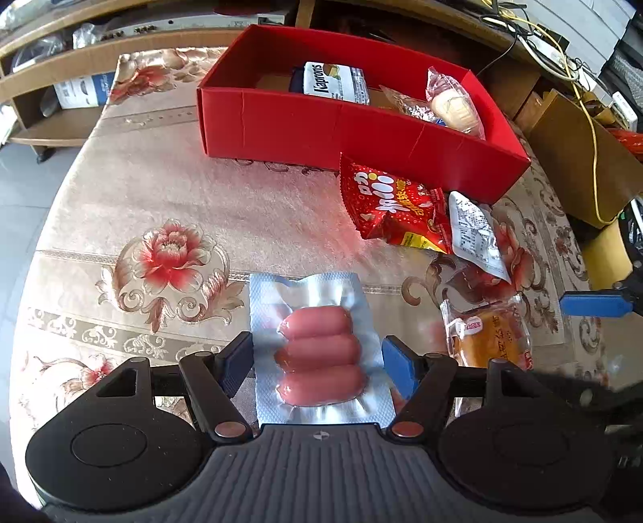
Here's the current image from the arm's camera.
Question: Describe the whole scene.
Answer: A black gripper reaches over a table covered with a shiny floral cloth. A clear pack of pink sausages lies between its jaws, with other snack packets nearby and an open red box holding more packages behind them. Shelves and cables are visible around the table.

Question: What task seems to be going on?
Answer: A gripper seems to be picking up packaged snacks to put them in a box.

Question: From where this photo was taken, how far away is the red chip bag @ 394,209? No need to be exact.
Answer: about 21 centimetres

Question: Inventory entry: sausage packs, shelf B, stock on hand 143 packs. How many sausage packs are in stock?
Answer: The entry lists 143 packs in stock.

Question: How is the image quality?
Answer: Bright and mostly sharp, wide-angle view.

